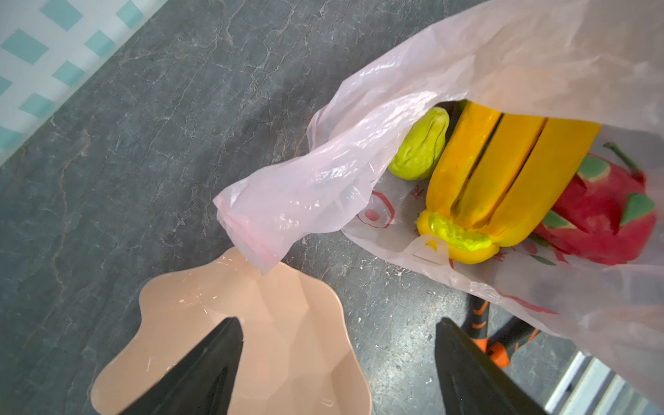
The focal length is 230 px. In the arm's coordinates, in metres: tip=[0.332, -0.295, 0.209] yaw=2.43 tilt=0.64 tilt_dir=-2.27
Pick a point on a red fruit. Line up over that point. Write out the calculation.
Red fruit: pixel (603, 215)
Spot straight below the gripper: (336, 273)
Offset right in the picture ≈ 0.244 m
Offset up in the picture ≈ 0.055 m
Picture right, in the arm's axes = (cos(yaw), sin(yaw)) = (cos(2.43), sin(2.43)) = (-0.757, 0.653)
Picture up, in the arm's axes = (-sin(yaw), cos(yaw)) = (-0.653, -0.757)
Move = offset right × picture right + offset up × picture up = 0.244 × (-0.757, 0.653) + 0.055 × (-0.653, -0.757) = (-0.221, 0.118) m
Goal = tip + move = (0.332, -0.295) + (-0.221, 0.118) = (0.111, -0.177) m
Distance to move = √((-0.221)² + 0.118²) = 0.251 m
Lined up before moving (within 0.02 m)? 0.251 ≥ 0.02, so no
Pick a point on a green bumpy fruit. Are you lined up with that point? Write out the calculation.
Green bumpy fruit: pixel (420, 147)
Spot straight below the gripper: (336, 273)
Offset right in the picture ≈ 0.090 m
Offset up in the picture ≈ 0.127 m
Picture right, in the arm's axes = (cos(yaw), sin(yaw)) = (cos(2.43), sin(2.43)) = (-0.757, 0.653)
Picture up, in the arm's axes = (-sin(yaw), cos(yaw)) = (-0.653, -0.757)
Move = offset right × picture right + offset up × picture up = 0.090 × (-0.757, 0.653) + 0.127 × (-0.653, -0.757) = (-0.151, -0.037) m
Goal = tip + move = (0.332, -0.295) + (-0.151, -0.037) = (0.181, -0.332) m
Distance to move = √((-0.151)² + (-0.037)²) = 0.155 m
Lined up (within 0.02 m)? 0.155 ≥ 0.02, so no
